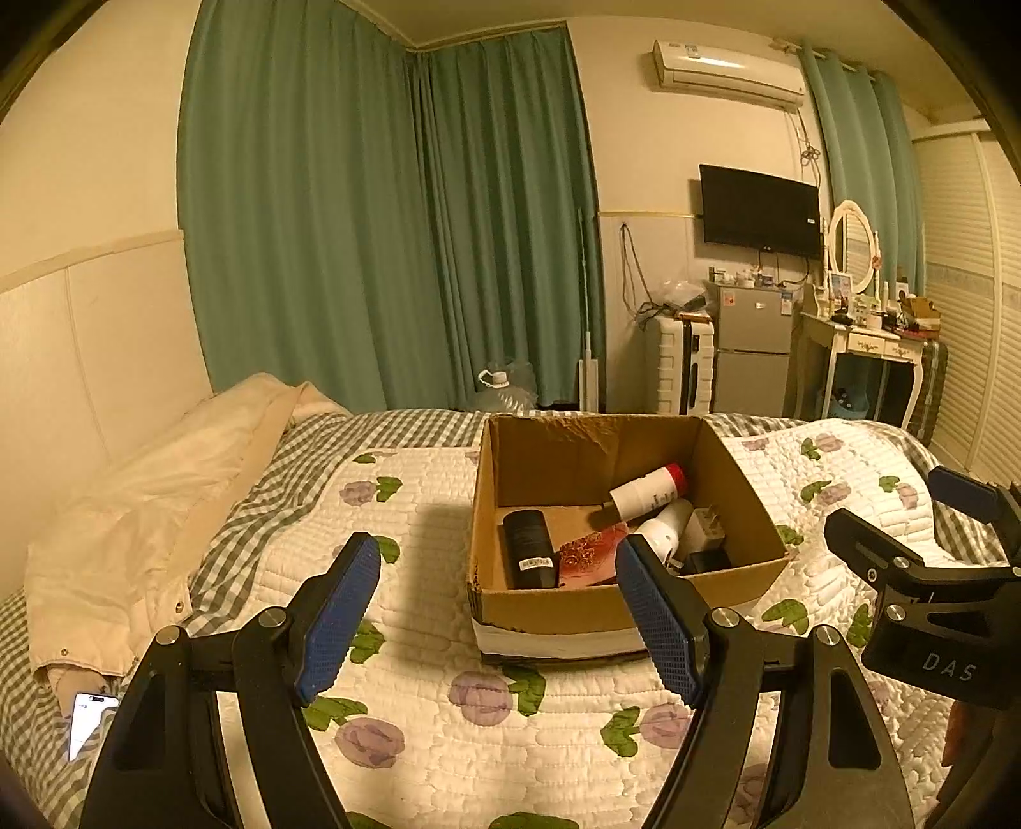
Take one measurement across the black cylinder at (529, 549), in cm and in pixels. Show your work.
True size ~ 4.2 cm
Endpoints: (506, 553), (552, 547)
Size in the image = sqrt((552 - 506)**2 + (553 - 547)**2) = 46 px
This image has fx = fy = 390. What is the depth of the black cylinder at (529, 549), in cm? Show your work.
Distance = focal length * true size / size in the image = 390 * 4.2 / 46 = 35.6 cm
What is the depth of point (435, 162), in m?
1.825
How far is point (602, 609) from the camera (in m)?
0.210
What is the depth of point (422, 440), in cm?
54.5
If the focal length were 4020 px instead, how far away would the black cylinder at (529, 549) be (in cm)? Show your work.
Distance = focal length * true size / size in the image = 4020 * 4.2 / 46 = 367.0 cm
